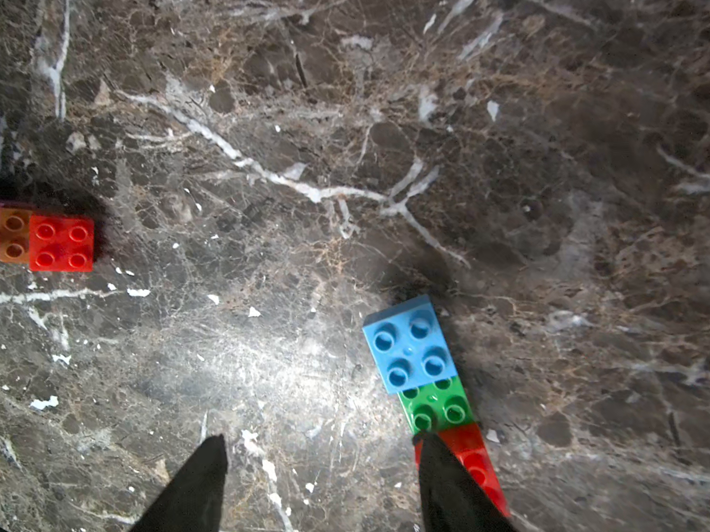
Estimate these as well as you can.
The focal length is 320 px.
> How far ahead of the fingertips is the blue brick near <402, 330>, measured along the gripper's pointing direction? Roughly is fine. Write numbers in words.
fifty-three millimetres
> Should the end effector go left or right so it's aligned with the blue brick near <402, 330>?
right
> Distance from the jaw tips to the green brick near <437, 408> along the approach axis? Roughly is fine. Write numbers in words.
fifty-four millimetres
> Where does the green brick near <437, 408> sit laterally compared with the fingertips? Roughly is fine. Write numbers in words.
right sixty millimetres
